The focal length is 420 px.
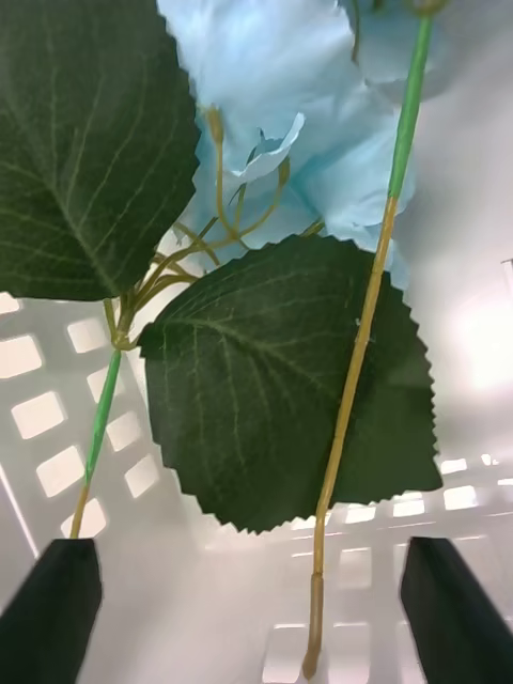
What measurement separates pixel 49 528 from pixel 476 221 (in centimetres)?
21.2

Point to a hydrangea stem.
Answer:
[352,394]

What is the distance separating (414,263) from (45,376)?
6.62 inches

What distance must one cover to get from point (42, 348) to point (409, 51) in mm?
196

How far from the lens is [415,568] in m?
0.11

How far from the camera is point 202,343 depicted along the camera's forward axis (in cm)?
12.4

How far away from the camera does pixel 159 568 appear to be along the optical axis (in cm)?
20.8

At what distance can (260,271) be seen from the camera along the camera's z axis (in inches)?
4.89

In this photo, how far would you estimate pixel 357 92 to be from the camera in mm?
118

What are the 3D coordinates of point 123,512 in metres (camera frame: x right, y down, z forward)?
(-0.063, 0.082, 0.201)

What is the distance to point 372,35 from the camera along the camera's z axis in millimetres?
162

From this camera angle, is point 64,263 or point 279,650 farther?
point 279,650

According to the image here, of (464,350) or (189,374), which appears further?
(464,350)

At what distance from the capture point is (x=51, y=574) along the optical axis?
95 millimetres

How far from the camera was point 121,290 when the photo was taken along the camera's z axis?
132 millimetres

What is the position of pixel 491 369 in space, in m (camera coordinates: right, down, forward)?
(0.102, 0.012, 0.179)

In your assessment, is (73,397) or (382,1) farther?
(73,397)

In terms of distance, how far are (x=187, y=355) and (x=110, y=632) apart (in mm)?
137
